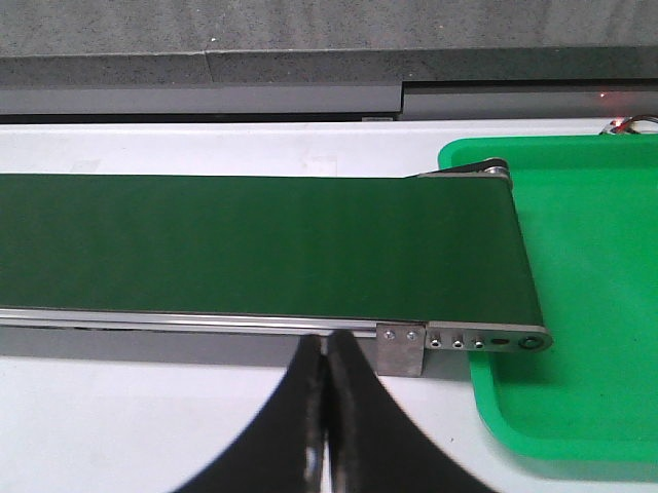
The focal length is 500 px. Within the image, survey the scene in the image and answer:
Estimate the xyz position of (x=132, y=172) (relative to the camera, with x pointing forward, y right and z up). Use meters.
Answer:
(0.571, -0.217, 0.070)

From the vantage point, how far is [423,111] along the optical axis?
1.982 ft

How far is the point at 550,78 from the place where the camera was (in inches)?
21.57

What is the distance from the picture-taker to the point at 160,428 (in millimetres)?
366

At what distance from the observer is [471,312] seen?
13.28 inches

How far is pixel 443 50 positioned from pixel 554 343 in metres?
0.315

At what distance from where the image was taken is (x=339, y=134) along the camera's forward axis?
1.950 feet

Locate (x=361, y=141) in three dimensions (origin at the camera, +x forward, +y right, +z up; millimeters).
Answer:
(583, 41, 108)

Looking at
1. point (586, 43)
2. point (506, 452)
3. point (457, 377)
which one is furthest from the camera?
point (586, 43)

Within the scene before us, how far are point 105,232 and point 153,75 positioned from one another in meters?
0.245

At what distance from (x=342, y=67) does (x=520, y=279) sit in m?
0.315

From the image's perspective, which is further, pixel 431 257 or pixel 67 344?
pixel 67 344

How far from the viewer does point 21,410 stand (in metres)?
0.382

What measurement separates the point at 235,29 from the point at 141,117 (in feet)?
0.537

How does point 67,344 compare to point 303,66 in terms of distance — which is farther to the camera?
point 303,66

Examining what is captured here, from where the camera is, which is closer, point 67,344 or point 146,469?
point 146,469

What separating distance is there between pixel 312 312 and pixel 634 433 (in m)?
0.230

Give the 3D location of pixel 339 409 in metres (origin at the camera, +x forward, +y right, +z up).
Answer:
(0.084, 0.002, -0.029)

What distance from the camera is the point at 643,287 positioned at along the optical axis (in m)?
0.419

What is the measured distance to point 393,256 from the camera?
0.377 metres

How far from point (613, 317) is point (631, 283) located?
42 millimetres

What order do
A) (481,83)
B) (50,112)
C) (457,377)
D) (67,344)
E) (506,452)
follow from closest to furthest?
(506,452), (457,377), (67,344), (481,83), (50,112)

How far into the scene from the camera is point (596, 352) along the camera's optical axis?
382 millimetres
